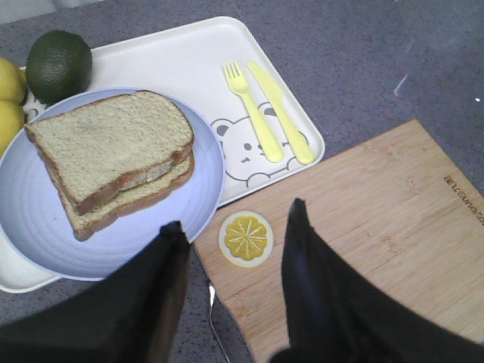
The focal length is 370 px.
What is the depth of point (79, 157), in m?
0.340
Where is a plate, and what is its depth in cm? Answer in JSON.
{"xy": [34, 222], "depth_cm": 36.3}
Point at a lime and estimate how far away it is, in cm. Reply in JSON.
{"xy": [59, 60], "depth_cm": 40.3}
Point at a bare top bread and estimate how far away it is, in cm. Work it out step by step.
Position in the image: (116, 143)
Endpoints: (49, 172), (178, 108)
Apparent span = √((178 − 49)² + (172 − 108)²) = 144 px
Physical span ≈ 14.0 cm
Depth = focal length × physical span ÷ apparent span = 370 × 14.0 ÷ 144 = 36.0 cm
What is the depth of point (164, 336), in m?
0.090
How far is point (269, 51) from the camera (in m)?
0.538
